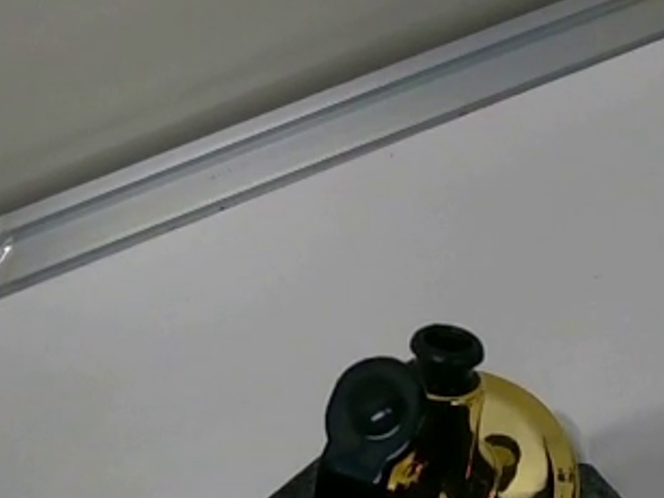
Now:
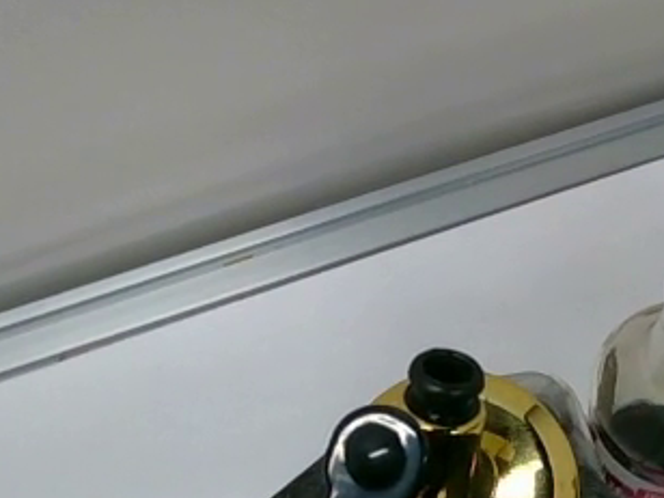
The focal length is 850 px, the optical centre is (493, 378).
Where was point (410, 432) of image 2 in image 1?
moved
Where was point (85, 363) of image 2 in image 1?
[516, 107]
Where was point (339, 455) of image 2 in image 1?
moved
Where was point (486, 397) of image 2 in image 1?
moved
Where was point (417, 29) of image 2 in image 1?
out of view
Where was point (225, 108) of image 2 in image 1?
out of view
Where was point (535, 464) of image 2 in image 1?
moved
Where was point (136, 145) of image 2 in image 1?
out of view
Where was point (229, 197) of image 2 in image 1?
out of view
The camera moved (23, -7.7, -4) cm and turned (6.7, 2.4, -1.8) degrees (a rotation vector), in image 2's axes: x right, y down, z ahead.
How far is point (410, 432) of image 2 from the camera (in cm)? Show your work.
Match in image 1: it moved, so can't triangulate
Depth by eye ≈ 11.2 cm
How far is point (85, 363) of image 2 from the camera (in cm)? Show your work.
Match in image 1: (516, 107)
Lens distortion: small
Corrected for the turn = (516, 107) rotated by (-6.7, -2.4, 1.8) degrees = (487, 213)
Disparity in x = 487 - 85 = 402 px
Pixels from centre = 487 - 493 = -6 px
Depth = (focal length · move right - pixels from centre · move ahead) / disparity = (850 · 23 - (-6) · (-4)) / 402 = (19550 - 24) / 402 = 19526 / 402 = 48.6 cm
